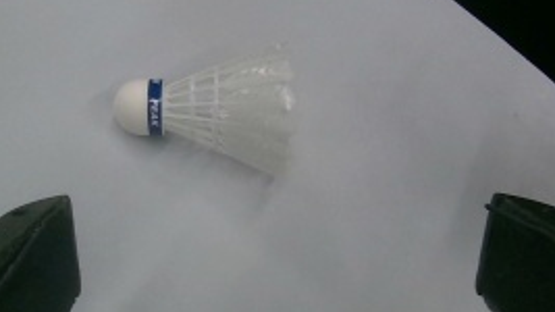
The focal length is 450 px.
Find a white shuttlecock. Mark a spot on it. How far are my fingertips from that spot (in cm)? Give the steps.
Where the fingertips would meet: at (272, 217), depth ≈ 11.4 cm
White shuttlecock: at (225, 107), depth ≈ 19.3 cm
Forward = object depth − fingertip depth = 19.3 − 11.4 = 7.9 cm
Right of the fingertips ≈ -1.3 cm
Down from the fingertips ≈ -4.2 cm
Distance = √(forward² + right² + down²) = √(7.9² + (-1.3)² + (-4.2)²) = 9.0 cm
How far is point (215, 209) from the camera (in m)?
0.212
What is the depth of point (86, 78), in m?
0.220
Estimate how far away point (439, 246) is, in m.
0.252
